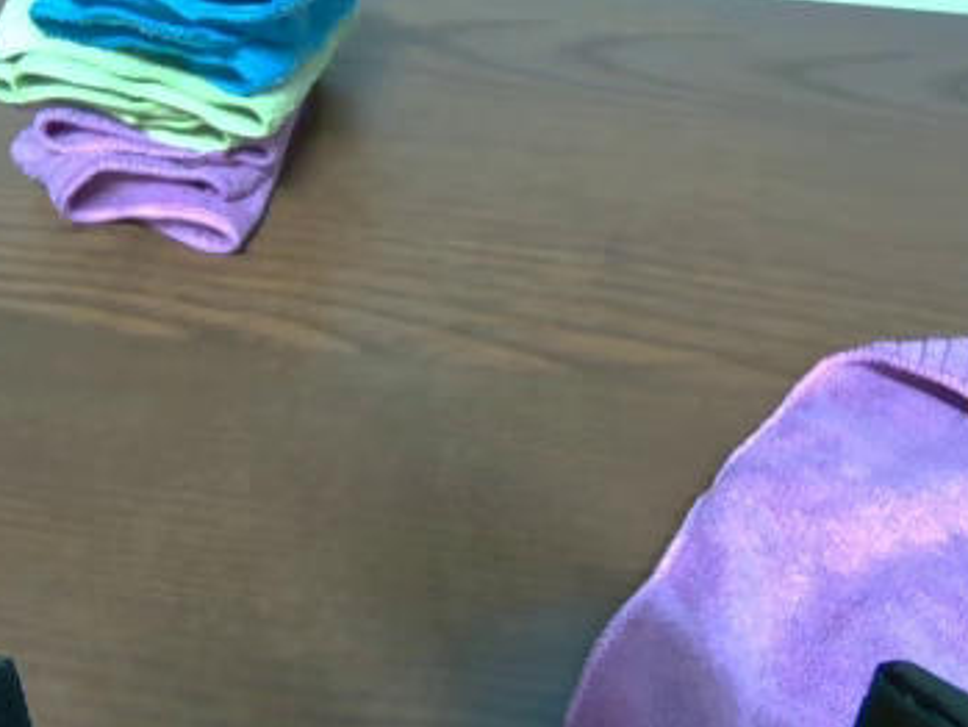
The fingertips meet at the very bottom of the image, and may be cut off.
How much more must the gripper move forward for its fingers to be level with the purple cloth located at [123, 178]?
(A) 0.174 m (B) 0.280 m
(B) 0.280 m
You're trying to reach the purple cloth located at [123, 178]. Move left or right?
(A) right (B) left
(B) left
